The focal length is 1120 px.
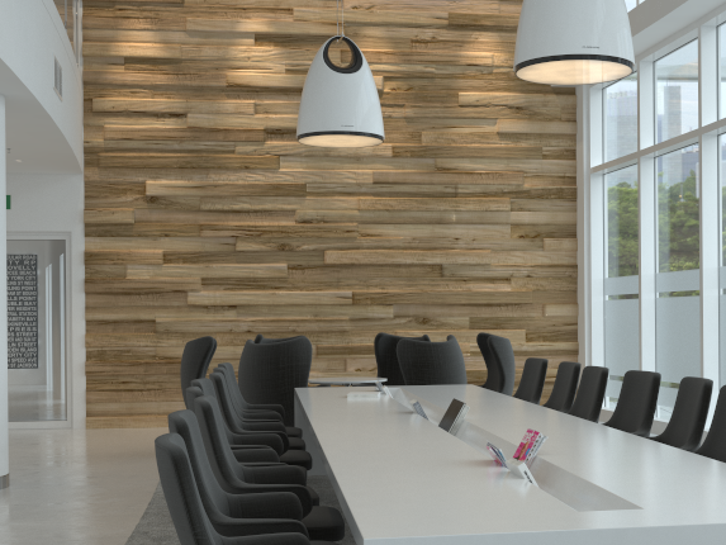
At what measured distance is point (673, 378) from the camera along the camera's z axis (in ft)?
39.5

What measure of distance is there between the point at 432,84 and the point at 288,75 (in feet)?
5.95

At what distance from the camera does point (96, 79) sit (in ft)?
46.5

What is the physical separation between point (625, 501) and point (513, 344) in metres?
10.9

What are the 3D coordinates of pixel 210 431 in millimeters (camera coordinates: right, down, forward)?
(-626, 661, 4718)

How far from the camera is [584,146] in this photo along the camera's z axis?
46.6 feet

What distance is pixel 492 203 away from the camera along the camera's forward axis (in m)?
14.3

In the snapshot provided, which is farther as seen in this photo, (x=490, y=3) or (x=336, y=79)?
(x=490, y=3)

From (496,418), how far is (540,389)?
2749mm

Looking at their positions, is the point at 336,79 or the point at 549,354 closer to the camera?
the point at 336,79

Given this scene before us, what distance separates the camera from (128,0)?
46.6 feet

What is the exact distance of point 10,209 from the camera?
554 inches

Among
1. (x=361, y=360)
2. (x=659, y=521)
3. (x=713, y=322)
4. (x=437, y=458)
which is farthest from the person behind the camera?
(x=361, y=360)

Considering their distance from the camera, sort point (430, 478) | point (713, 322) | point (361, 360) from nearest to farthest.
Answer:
1. point (430, 478)
2. point (713, 322)
3. point (361, 360)

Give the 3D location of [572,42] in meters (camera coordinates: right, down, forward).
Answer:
(1.44, -1.59, 7.73)

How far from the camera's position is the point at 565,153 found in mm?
14442

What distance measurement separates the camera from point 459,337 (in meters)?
14.2

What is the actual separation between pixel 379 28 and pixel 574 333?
461 centimetres

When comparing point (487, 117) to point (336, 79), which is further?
point (487, 117)

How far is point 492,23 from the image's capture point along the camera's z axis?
1442 centimetres

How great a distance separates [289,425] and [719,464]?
611cm

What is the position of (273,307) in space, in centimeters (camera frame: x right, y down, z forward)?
(-111, 44, 1417)

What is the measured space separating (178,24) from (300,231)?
2930mm
